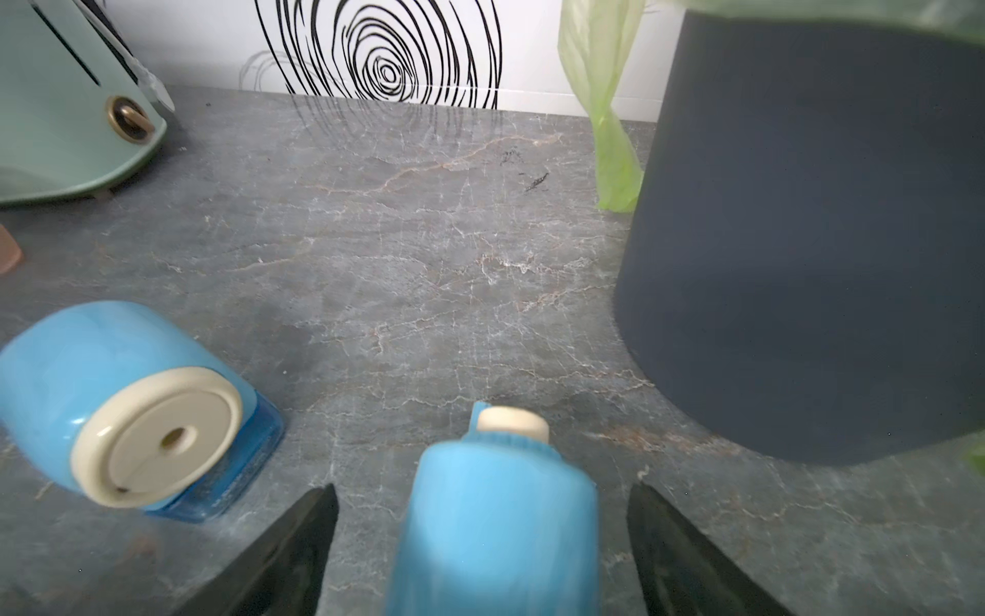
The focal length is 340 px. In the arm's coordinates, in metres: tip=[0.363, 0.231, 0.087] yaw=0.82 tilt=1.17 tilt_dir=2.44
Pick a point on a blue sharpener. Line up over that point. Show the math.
Blue sharpener: at (495, 523)
Going straight down, the gripper lands at: (484, 503)
Error right in the picture ≈ 0.003 m
Error up in the picture ≈ -0.006 m
Picture right, in the arm's axes = (cos(yaw), sin(yaw)) = (cos(0.82), sin(0.82)) = (0.682, 0.731)
Picture up, in the arm's axes = (-sin(yaw), cos(yaw)) = (-0.731, 0.682)
Move = error right × picture right + error up × picture up = 0.003 × (0.682, 0.731) + (-0.006) × (-0.731, 0.682) = (0.006, -0.002) m
Goal = tip + move = (0.363, 0.231) + (0.006, -0.002) = (0.369, 0.229) m
Distance to move = √(0.006² + (-0.002)²) = 0.006 m
Lined up already (within 0.02 m)? 0.006 < 0.02, so yes
